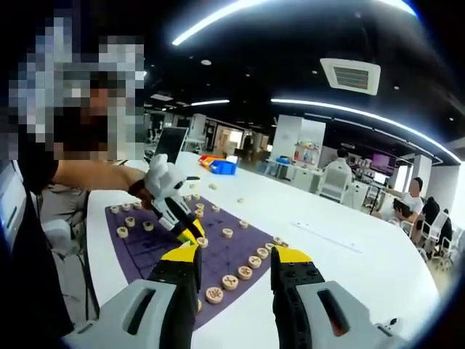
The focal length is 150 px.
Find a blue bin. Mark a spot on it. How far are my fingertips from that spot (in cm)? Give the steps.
Where the fingertips would meet: pixel (248, 238), depth: about 12.8 cm
Blue bin: pixel (220, 166), depth: about 102.4 cm
Forward = object depth - fingertip depth = 102.4 - 12.8 = 89.6 cm
Right of the fingertips: about -11.3 cm
Down from the fingertips: about -11.7 cm
Distance = sqrt(forward^2 + right^2 + down^2) = sqrt(89.6^2 + (-11.3)^2 + (-11.7)^2) = 91.1 cm
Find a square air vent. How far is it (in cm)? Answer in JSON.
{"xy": [347, 79], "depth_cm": 156.5}
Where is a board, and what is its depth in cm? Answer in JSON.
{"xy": [139, 251], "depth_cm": 23.4}
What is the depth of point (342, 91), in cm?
218.8
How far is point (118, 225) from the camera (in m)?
0.278
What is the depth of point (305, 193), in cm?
96.8
